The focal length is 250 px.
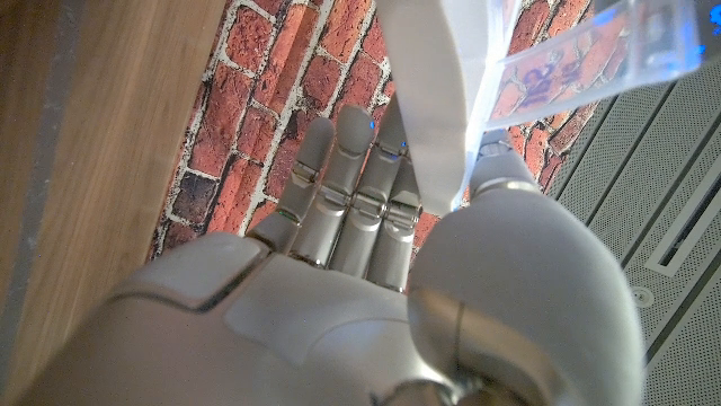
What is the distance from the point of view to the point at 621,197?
1151 mm

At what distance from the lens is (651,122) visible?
3.724 ft

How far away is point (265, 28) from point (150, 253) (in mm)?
443

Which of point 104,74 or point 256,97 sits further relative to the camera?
point 256,97

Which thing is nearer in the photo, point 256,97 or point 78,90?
point 78,90

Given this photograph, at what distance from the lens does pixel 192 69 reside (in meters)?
0.382

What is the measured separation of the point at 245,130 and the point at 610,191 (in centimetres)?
157.9

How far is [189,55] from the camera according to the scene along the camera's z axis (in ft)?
1.187

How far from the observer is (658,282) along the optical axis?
0.952m

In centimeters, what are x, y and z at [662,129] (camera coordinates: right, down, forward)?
(129.7, -33.4, 109.2)

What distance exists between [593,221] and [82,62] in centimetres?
169.3

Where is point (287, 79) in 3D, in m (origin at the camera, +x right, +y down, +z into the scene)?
(-0.146, -0.231, 0.472)

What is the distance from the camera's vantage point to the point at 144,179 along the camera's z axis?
372 mm

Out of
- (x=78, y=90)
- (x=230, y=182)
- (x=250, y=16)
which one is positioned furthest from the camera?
(x=230, y=182)

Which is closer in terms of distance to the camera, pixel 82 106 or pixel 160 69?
pixel 82 106

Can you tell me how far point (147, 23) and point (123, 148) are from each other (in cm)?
13.1

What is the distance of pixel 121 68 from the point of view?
0.247 meters

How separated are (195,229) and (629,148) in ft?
5.750

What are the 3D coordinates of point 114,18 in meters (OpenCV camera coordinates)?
(-0.219, -0.156, 0.219)

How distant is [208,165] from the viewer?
477 mm

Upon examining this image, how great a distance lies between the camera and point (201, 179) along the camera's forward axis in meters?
0.475

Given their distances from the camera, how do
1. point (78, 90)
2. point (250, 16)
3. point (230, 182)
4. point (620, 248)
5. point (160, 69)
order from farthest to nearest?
point (620, 248), point (230, 182), point (250, 16), point (160, 69), point (78, 90)

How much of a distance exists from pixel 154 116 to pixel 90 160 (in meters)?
0.105
